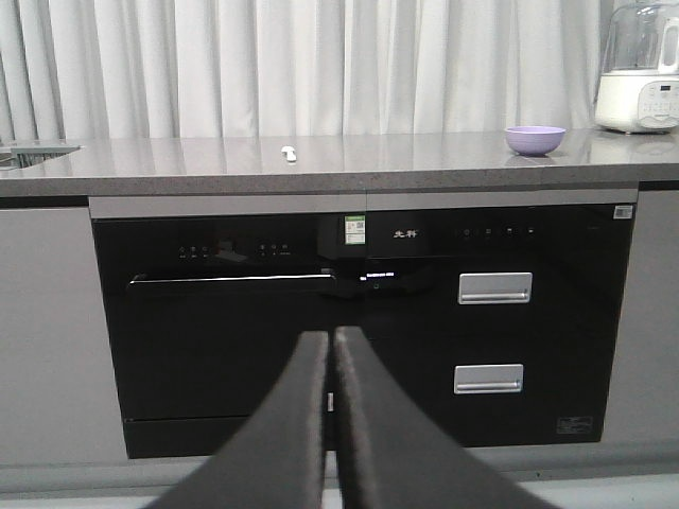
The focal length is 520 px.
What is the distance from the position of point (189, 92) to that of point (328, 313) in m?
0.890

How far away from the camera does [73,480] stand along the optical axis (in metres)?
1.321

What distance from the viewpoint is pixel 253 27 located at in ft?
5.262

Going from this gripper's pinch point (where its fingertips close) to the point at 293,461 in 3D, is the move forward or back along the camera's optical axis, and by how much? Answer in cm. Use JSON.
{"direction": "back", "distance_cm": 5.2}

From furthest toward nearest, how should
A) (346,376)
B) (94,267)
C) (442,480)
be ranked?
(94,267) > (346,376) > (442,480)

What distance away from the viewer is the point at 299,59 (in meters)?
1.644

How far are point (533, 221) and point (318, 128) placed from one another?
0.788m

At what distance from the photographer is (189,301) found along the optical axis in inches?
46.12

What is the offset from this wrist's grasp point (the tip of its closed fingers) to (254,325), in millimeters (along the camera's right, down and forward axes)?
(-170, 182, 1075)

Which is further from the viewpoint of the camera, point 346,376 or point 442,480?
point 346,376

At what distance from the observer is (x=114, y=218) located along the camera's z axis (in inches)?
43.76

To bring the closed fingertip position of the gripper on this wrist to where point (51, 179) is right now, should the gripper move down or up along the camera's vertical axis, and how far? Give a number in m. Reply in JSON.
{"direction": "up", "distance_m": 0.139}

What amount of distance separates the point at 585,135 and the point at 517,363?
730mm

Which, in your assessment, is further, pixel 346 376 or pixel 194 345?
pixel 194 345

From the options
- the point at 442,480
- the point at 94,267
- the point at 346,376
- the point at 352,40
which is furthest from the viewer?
the point at 352,40

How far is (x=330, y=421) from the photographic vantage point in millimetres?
115

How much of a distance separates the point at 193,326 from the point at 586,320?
2.960 ft

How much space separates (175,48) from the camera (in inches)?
64.74

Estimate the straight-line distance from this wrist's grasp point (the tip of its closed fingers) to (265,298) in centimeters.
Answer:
107.3

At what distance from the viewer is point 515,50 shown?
5.443ft

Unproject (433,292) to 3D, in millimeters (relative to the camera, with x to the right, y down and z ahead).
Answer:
(238, 136, 1190)

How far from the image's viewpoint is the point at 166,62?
165.3 cm

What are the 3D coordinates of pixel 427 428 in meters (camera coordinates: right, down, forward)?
(0.015, 0.029, 0.078)

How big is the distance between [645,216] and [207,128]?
1241 mm

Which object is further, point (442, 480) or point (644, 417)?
point (644, 417)

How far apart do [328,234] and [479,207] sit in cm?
33.0

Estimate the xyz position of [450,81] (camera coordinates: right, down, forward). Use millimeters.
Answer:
(388, -482, 1672)
